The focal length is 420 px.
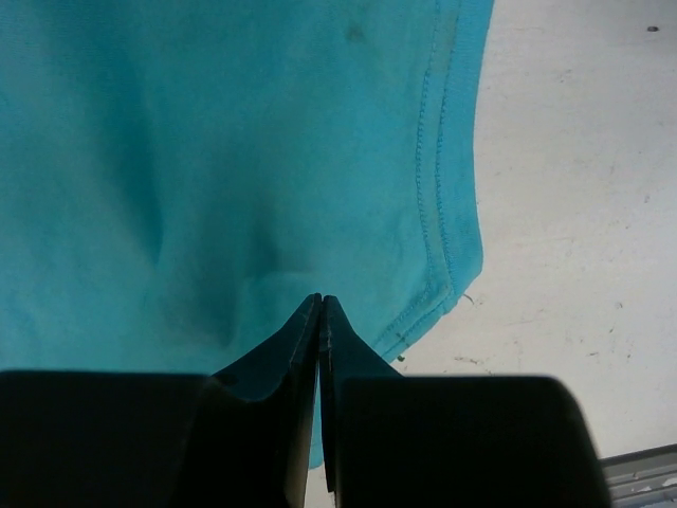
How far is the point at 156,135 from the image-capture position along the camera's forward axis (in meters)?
0.13

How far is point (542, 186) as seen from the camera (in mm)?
171

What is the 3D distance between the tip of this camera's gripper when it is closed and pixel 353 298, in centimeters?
3.5

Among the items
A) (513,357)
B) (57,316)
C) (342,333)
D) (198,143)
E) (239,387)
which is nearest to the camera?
(239,387)

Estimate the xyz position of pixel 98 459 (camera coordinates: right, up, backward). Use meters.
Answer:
(-0.018, -0.015, -0.030)

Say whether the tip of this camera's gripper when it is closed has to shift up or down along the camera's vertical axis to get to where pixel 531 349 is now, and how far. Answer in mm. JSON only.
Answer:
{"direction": "down", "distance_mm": 33}

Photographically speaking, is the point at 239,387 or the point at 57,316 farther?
the point at 57,316

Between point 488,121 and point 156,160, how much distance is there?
0.385ft

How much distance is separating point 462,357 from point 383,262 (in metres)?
0.08

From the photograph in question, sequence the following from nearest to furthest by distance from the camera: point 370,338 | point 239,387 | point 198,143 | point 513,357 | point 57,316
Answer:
1. point 239,387
2. point 198,143
3. point 57,316
4. point 370,338
5. point 513,357

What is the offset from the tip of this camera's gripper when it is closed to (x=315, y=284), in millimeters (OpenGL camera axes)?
(-3, 7, -25)

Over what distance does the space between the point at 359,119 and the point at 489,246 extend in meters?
0.08

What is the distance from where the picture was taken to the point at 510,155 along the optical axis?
6.30 inches

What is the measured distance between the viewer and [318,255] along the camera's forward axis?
16.8cm

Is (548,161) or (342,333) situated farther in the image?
(548,161)

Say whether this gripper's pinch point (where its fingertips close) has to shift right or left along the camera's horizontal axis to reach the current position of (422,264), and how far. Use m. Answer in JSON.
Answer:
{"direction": "right", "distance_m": 0.042}

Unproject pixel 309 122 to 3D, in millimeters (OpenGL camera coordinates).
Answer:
(-10, 46, -139)

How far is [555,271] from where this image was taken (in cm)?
20.0

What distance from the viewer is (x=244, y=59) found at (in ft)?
0.41

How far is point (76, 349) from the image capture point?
169 millimetres

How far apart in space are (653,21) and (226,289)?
0.18 meters

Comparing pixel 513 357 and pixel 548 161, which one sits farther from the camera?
pixel 513 357

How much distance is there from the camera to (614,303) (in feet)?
0.73

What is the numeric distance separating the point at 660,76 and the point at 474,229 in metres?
0.09

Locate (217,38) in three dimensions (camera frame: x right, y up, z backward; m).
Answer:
(-0.036, 0.065, -0.121)

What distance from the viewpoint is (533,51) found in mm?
140

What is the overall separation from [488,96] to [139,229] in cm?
13.3
